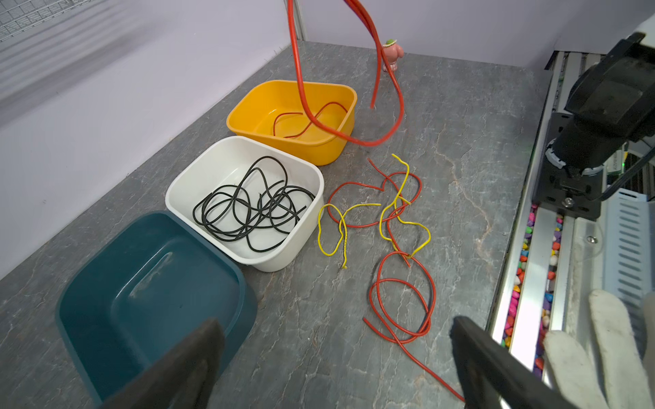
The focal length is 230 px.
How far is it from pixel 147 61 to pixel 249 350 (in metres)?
0.606

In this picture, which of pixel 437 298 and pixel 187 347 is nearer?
pixel 187 347

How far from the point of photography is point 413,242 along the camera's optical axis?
12.78 inches

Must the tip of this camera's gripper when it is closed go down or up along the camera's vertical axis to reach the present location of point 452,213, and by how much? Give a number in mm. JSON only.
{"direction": "up", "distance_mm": 34}

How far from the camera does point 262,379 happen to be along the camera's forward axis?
265 mm

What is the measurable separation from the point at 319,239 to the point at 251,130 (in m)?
0.303

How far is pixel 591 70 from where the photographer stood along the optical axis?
269 mm

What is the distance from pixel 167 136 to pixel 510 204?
0.742 m

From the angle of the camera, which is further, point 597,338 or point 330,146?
point 330,146

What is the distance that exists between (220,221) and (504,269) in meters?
0.426

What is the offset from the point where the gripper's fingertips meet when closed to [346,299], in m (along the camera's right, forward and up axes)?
(0.020, 0.204, -0.067)

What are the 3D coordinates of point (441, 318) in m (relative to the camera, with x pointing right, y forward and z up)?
(0.127, 0.268, -0.128)

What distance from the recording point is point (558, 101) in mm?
427

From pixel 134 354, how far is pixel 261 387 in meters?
0.178

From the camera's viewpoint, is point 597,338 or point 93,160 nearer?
point 597,338

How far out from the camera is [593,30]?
18.11 inches

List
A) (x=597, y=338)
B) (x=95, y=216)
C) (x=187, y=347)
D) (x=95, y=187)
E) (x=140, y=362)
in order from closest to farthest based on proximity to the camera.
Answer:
(x=187, y=347) → (x=597, y=338) → (x=140, y=362) → (x=95, y=216) → (x=95, y=187)

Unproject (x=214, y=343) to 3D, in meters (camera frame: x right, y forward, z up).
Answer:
(-0.046, 0.090, -0.052)

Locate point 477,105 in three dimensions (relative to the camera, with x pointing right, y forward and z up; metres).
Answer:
(0.287, 0.455, 0.178)

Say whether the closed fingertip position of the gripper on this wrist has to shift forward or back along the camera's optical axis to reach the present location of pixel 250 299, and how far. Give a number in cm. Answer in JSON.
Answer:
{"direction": "forward", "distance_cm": 18.0}

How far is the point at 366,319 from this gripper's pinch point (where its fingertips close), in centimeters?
21.0

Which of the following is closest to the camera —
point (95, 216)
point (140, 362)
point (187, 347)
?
point (187, 347)

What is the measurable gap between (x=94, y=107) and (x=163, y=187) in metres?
0.204

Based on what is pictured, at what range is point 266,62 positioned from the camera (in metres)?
0.758

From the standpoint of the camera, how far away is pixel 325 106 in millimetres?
495

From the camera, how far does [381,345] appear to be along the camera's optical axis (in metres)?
0.264

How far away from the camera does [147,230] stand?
14.11 inches
